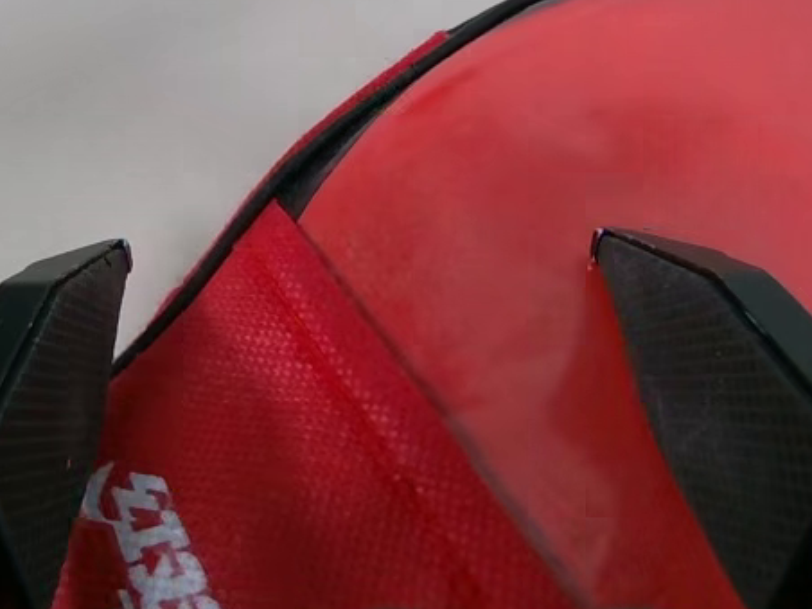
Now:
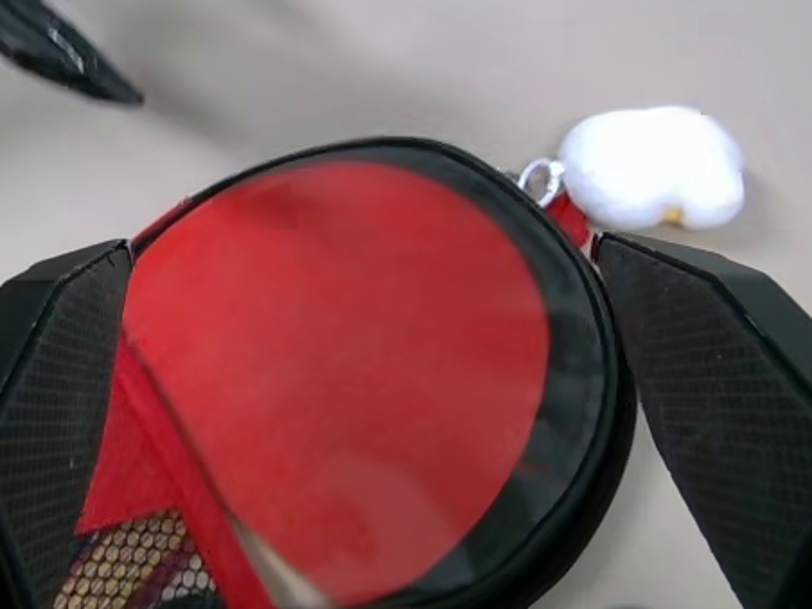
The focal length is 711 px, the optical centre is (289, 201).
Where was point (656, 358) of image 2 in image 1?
on the gripper
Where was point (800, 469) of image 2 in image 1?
on the gripper
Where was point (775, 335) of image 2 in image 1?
on the gripper
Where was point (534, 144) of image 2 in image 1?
out of view
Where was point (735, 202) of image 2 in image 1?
out of view
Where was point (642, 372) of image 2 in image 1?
on the gripper
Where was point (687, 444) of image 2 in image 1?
on the gripper
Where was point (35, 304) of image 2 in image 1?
on the gripper
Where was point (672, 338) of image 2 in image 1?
on the gripper
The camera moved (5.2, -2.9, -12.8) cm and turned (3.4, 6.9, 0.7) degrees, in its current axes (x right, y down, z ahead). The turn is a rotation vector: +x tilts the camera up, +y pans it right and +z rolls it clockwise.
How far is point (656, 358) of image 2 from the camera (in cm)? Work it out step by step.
Match in image 1: it moves with the camera, so can't triangulate
Depth by eye ≈ 8.8 cm
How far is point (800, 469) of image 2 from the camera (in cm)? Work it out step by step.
Match in image 1: it moves with the camera, so can't triangulate
Depth by eye ≈ 6.2 cm
